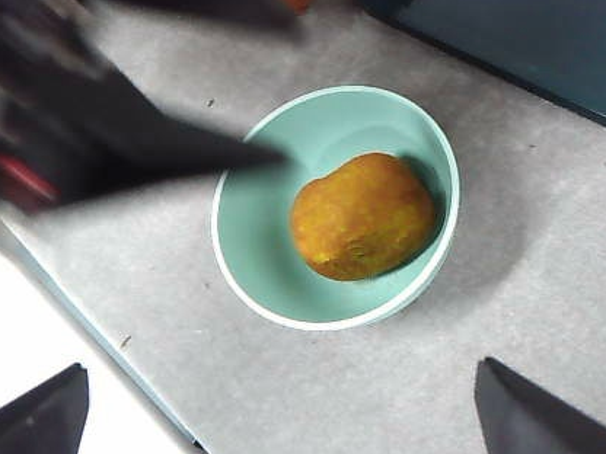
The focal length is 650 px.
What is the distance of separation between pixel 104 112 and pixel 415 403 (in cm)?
20.4

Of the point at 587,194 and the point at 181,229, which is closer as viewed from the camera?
the point at 587,194

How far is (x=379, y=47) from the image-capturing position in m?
0.39

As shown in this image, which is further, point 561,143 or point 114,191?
point 561,143

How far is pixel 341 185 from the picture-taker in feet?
1.03

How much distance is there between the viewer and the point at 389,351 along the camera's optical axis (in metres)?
0.33

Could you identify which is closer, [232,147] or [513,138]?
[232,147]

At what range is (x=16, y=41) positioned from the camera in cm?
17.7

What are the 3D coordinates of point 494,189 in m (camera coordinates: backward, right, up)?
(-0.333, 0.096, 0.019)

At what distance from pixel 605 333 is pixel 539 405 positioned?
21.5 centimetres

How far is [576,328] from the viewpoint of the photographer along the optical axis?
29.8 centimetres

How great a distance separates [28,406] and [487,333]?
247 mm

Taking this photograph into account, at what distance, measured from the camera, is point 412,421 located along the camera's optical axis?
311mm

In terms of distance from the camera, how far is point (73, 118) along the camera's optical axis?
181 mm

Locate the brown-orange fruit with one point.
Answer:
(363, 216)

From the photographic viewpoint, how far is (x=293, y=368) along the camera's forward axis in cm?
34.2

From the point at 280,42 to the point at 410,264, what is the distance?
6.83 inches

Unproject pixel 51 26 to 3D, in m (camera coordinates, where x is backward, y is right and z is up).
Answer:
(-0.184, -0.071, 0.057)
